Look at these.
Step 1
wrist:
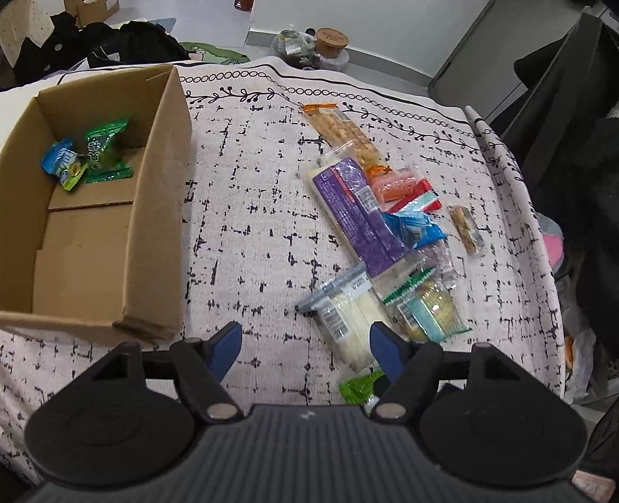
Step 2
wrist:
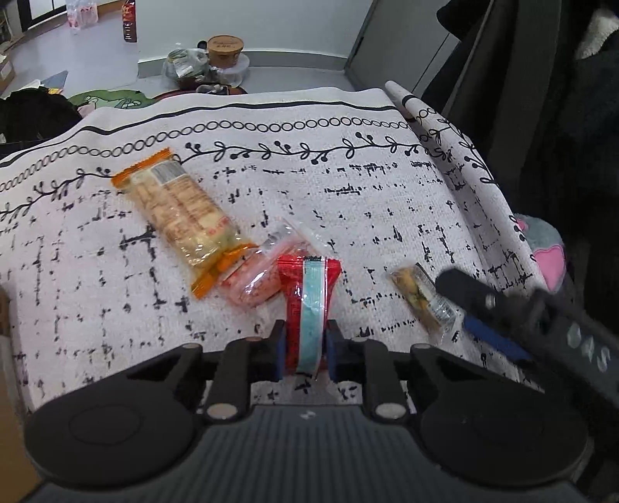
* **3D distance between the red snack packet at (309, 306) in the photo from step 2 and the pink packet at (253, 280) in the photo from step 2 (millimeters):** 38
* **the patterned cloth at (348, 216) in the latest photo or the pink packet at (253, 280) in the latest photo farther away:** patterned cloth
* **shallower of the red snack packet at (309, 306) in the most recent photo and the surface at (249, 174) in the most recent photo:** red snack packet at (309, 306) in the most recent photo
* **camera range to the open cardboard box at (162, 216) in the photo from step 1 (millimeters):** 161
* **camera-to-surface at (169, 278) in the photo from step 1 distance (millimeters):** 166
